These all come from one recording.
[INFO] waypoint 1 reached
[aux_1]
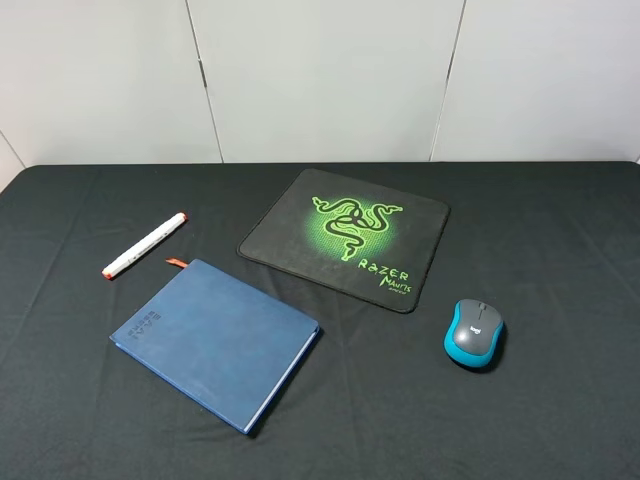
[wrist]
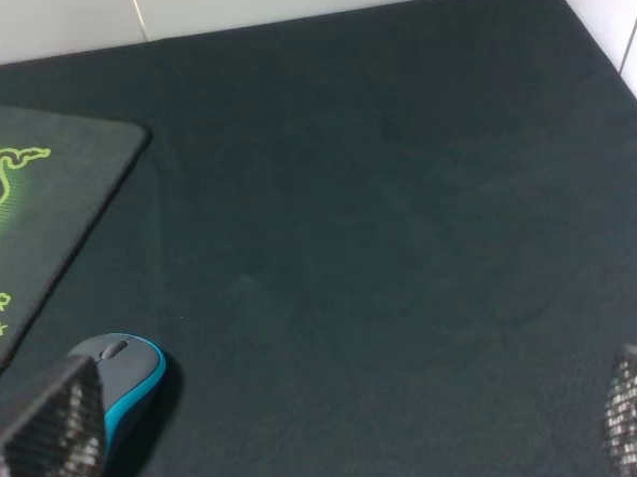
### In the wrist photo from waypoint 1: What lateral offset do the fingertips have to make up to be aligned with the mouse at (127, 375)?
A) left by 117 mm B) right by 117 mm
A) left by 117 mm

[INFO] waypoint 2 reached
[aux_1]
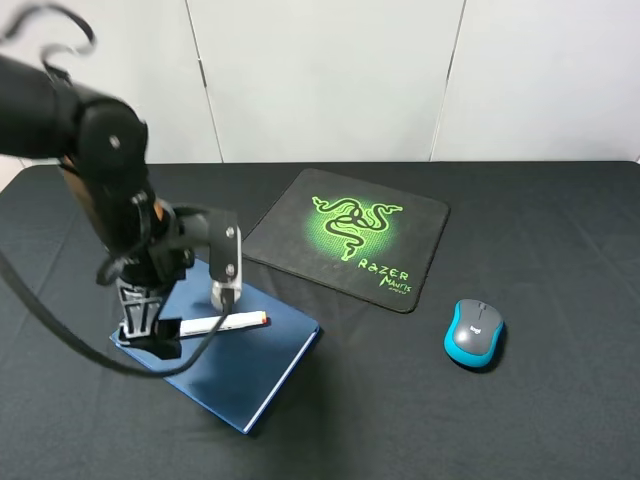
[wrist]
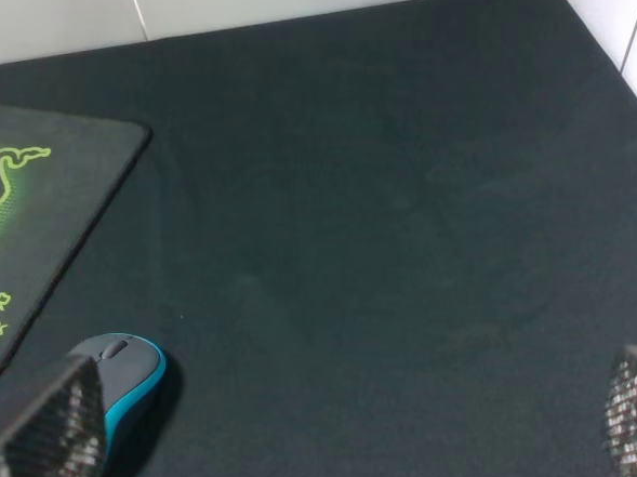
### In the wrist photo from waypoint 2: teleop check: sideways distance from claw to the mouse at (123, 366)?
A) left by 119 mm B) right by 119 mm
A) left by 119 mm

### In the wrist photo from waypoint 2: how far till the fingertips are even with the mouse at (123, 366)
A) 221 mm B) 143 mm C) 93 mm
A) 221 mm

